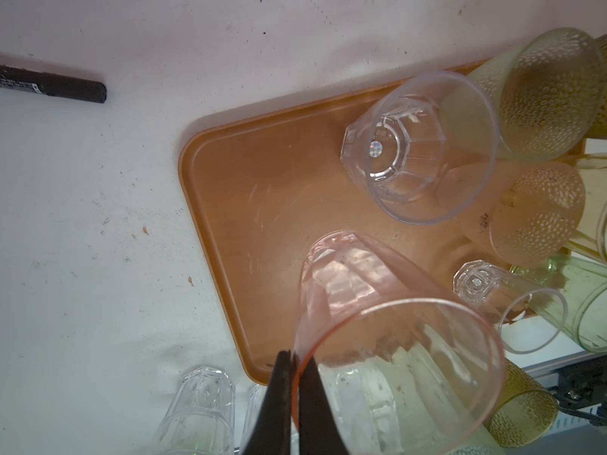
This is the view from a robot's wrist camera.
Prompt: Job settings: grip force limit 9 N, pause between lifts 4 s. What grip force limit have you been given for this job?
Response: My grip force limit for this job is 9 N.

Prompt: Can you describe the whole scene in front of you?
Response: I am looking down at a brownish-orange tray on a white surface, with clear, yellowish and green tumblers on and around it. My gripper is at the bottom of the view, by a pinkish transparent cup. A black marker lies off to the left.

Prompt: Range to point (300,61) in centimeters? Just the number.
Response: 21.1

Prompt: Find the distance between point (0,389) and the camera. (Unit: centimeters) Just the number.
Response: 26.6

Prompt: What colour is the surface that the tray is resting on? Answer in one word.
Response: White

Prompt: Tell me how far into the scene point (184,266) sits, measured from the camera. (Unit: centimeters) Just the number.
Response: 25.2

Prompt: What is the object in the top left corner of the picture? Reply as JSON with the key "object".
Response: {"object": "black marker pen"}

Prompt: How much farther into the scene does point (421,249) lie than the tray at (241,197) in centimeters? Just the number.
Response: 4.3

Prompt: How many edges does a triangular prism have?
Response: A triangular prism has nine edges.

